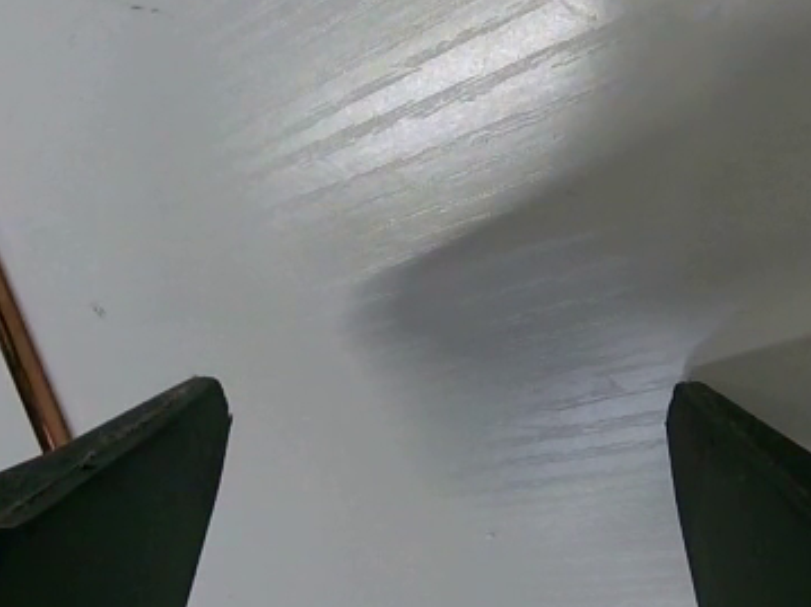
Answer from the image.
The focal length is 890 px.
How far ahead of the fingertips is the thin copper-brown stick, measured along the gripper's pointing direction? Measure in centimeters. Leave out the unit. -> 4.5
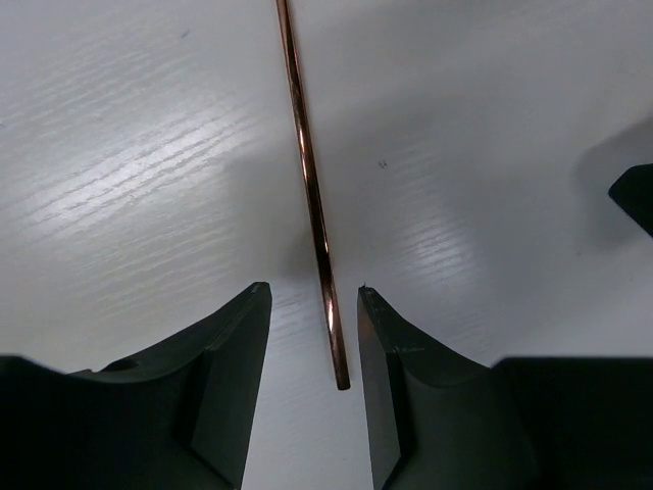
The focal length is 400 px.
How far ahead of the fingertips is the thin copper-brown stick, measured along the gripper's pointing direction? Measure in centimeters. Leave out the unit. -> 0.9
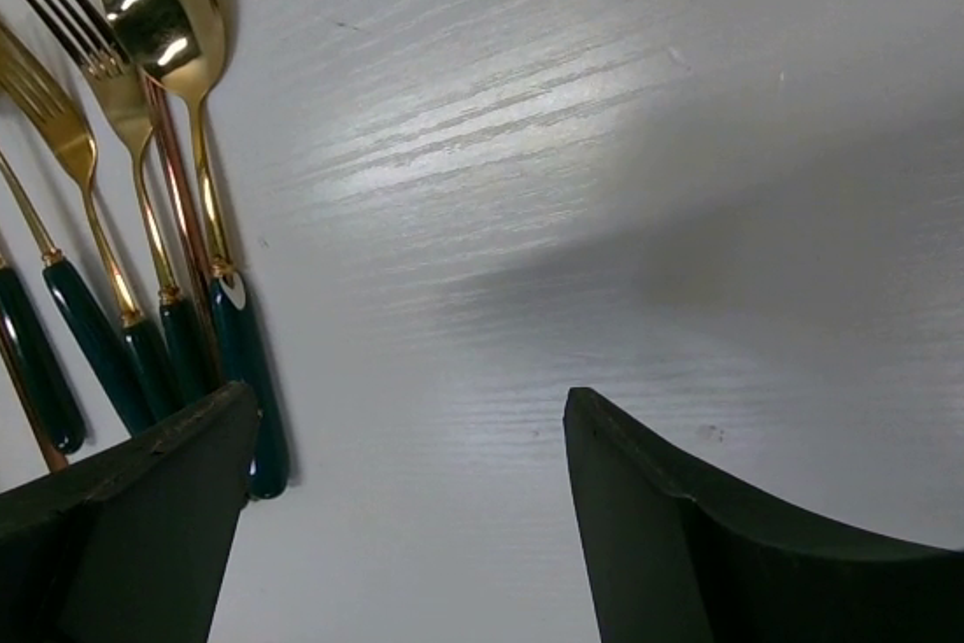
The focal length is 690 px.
How far ahead of the fingertips is the fork at column 20, row 72, measured along the gripper's pointing direction? Measure in centimeters. Leave out the unit. -> 13.1
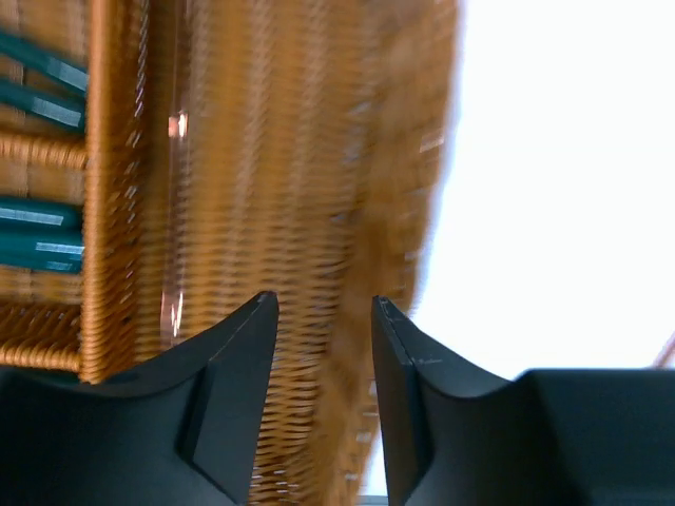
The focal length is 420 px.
How far ahead of the fingertips is the dark green handle at column 19, row 50, measured along the gripper's pointing direction? Measure in centimeters. Leave out the unit. -> 9.9
